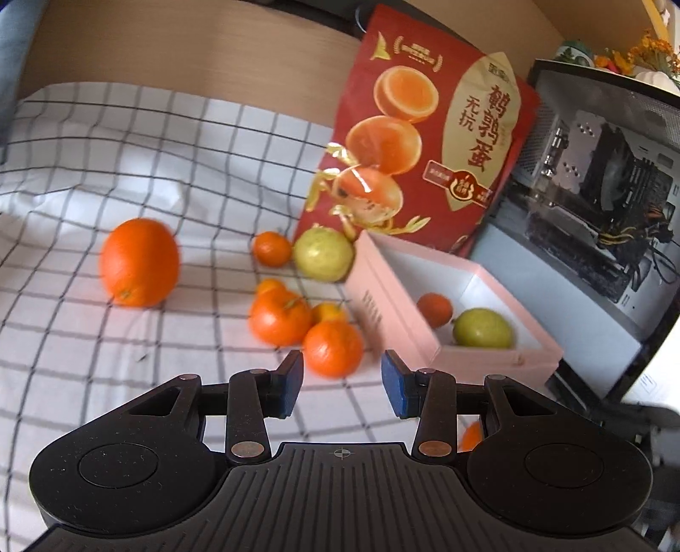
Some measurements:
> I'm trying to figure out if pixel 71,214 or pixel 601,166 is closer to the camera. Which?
pixel 71,214
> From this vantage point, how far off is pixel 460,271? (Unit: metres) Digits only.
0.435
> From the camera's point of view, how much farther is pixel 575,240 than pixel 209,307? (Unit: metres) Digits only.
0.119
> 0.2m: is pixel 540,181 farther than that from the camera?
yes
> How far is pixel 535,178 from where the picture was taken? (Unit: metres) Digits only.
0.431
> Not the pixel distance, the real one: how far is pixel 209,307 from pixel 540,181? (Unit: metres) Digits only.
0.500
